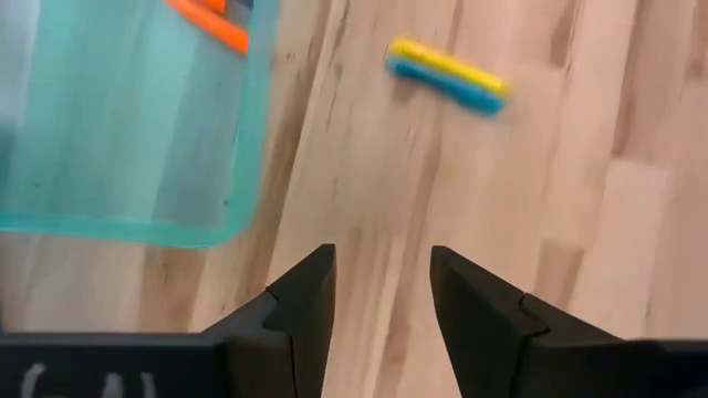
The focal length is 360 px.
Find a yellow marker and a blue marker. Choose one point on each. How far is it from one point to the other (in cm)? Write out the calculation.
Yellow marker: at (404, 48), depth ≈ 25.1 cm
Blue marker: at (472, 97), depth ≈ 25.0 cm
Gap in the image plane ≈ 5.9 cm
Depth gap = 25.1 - 25.0 = 0.1 cm
Total distance = sqrt(gap in the image plane^2 + depth gap^2) = sqrt(5.9^2 + 0.1^2) = 5.9 cm
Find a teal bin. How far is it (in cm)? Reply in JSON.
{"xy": [134, 100], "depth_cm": 25.0}
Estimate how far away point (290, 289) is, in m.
0.07
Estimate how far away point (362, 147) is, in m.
0.25
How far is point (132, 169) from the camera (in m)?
0.25
